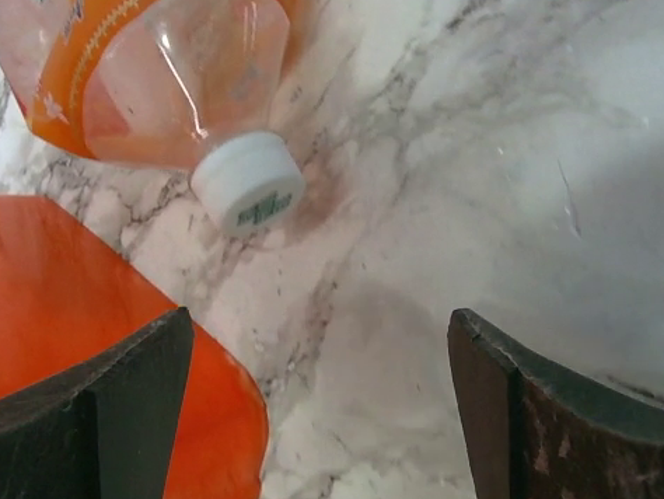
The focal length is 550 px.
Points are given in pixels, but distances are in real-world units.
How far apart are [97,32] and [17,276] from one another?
0.131 m

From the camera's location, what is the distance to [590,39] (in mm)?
137

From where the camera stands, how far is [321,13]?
0.187m

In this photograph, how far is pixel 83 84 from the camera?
15.9 cm

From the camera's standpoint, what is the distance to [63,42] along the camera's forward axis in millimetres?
158

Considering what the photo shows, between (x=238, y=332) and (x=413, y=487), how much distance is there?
9.5cm

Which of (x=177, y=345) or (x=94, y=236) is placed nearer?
(x=177, y=345)

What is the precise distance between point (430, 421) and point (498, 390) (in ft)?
0.272

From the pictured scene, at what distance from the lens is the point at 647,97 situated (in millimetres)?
131

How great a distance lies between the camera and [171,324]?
0.136m

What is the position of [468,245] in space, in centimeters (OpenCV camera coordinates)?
(4.1, -0.1, 16.5)

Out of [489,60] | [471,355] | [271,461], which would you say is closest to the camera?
[471,355]

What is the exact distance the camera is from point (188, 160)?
0.526ft

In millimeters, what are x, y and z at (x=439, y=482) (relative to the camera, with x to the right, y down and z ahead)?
(36, 77, 181)

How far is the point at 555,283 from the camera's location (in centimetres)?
15.0

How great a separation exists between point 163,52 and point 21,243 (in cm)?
16.3

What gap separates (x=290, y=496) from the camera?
0.227 meters

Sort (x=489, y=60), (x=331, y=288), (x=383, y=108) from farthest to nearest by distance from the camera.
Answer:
(x=331, y=288), (x=383, y=108), (x=489, y=60)

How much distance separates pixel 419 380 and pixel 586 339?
0.183 ft

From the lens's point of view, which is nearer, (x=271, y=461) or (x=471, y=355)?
(x=471, y=355)

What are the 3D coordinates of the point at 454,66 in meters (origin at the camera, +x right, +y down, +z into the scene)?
(0.036, -0.054, 0.160)

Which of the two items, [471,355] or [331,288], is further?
[331,288]
